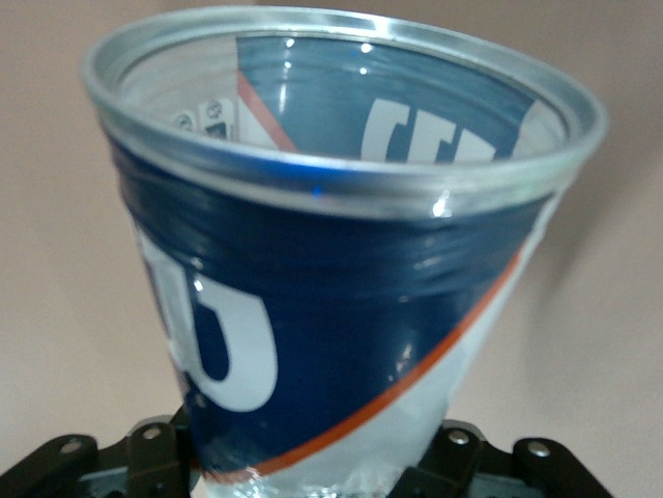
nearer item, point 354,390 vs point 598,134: Point 354,390.
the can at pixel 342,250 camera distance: 102 mm.
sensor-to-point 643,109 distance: 109 mm.
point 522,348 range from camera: 170 mm.
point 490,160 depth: 131 mm.
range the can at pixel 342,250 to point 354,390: 34 mm.
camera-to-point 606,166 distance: 120 mm.
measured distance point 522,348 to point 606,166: 83 mm.
